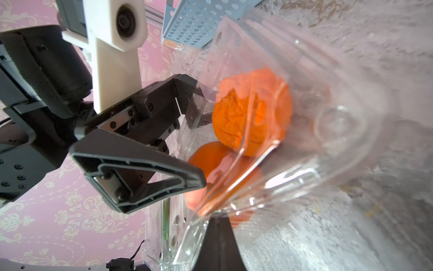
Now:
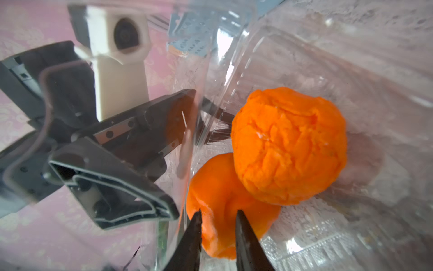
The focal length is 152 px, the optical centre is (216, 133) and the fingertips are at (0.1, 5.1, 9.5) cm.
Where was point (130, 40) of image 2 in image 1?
[128, 28]
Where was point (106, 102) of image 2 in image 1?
[105, 92]
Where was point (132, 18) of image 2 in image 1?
[132, 4]
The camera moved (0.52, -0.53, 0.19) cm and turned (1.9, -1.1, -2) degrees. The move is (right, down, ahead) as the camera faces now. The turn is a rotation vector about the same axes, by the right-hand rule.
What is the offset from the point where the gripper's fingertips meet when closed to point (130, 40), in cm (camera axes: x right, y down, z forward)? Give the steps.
Same point in image 1: (128, 28)
Lens distortion: small
Without the rotation = (128, 28) rotated by (-1.9, 1.1, 2) degrees = (137, 33)
Shift in x = 137 - 130 = 7 px, too small to triangulate
Depth ≈ 11.2 cm
Right of the camera ≈ -6.3 cm
Down from the camera ≈ -6.3 cm
Offset = (right, down, depth) - fingertips = (-6.3, -6.3, 11.2) - (0.1, 5.1, 9.5) = (-6.4, -11.4, 1.7) cm
Between the fingers? no
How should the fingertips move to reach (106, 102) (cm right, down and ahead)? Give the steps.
Same point in image 1: (105, 92)
Lens distortion: small
Without the rotation = (105, 92) rotated by (-1.9, 1.1, 2) degrees = (112, 94)
Shift in y = 94 - 102 = -8 px, too small to triangulate
Depth ≈ 12.8 cm
Right of the camera ≈ -9.2 cm
Down from the camera ≈ -2.4 cm
Offset = (right, down, depth) - fingertips = (-9.2, -2.4, 12.8) - (0.1, 5.1, 9.5) = (-9.3, -7.5, 3.3) cm
Between the fingers? no
